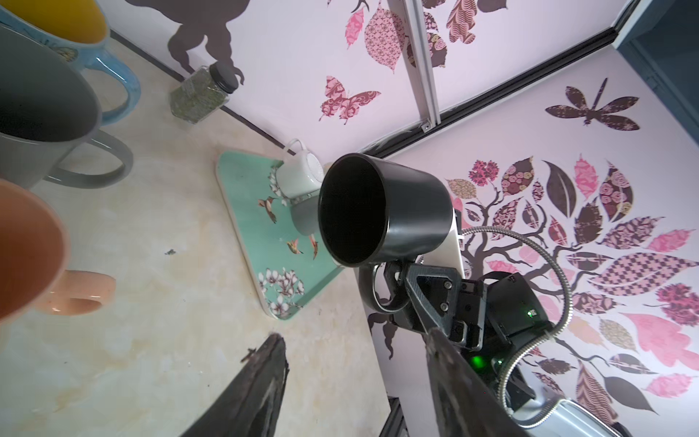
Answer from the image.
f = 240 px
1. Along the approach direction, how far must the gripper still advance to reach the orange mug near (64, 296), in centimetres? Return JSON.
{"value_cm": 6.0}
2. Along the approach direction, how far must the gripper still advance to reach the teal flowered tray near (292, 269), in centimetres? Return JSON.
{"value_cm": 34.4}
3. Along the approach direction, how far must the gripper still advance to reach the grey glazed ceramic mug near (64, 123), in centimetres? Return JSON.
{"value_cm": 14.3}
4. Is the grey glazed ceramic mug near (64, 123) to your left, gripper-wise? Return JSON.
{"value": true}
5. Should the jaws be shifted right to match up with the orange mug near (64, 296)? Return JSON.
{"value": false}
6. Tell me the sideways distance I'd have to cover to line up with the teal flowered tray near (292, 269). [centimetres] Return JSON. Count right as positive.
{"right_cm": -12.3}
